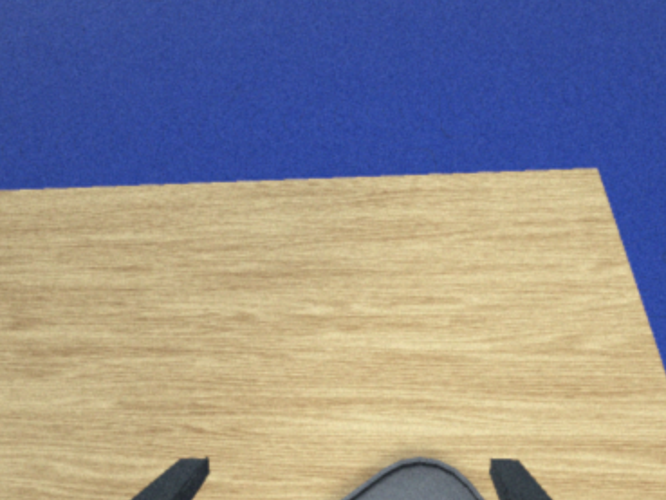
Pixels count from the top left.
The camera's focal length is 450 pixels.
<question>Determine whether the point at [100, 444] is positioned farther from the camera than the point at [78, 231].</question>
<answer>nope</answer>
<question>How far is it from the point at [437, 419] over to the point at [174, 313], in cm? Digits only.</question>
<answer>32.6</answer>
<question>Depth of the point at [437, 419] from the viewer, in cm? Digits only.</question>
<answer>39.7</answer>
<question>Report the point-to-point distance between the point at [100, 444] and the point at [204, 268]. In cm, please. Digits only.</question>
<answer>22.4</answer>
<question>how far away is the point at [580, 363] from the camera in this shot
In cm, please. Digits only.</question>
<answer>40.4</answer>
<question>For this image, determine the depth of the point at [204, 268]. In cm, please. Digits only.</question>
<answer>59.1</answer>
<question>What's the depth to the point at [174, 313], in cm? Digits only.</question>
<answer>54.9</answer>
